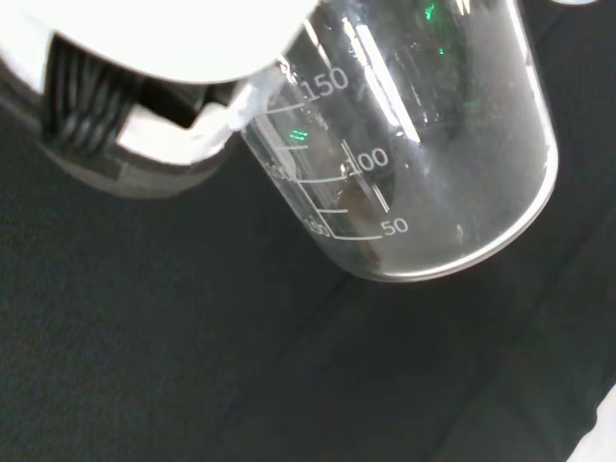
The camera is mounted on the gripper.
Point 205,398 is how far from the camera?
Answer: 321 mm
In this image, is point 269,214 over 200 mm away from the camera? (Y/N)
Answer: Y
Distance of point 101,282 relative to point 205,398?
Answer: 95 mm
depth from camera for point 213,195
Answer: 282 mm
What's the range from the camera to point 101,282?
Answer: 265 mm
How do point 22,278 and point 186,333 compare, which is closer to the camera?
Answer: Point 22,278
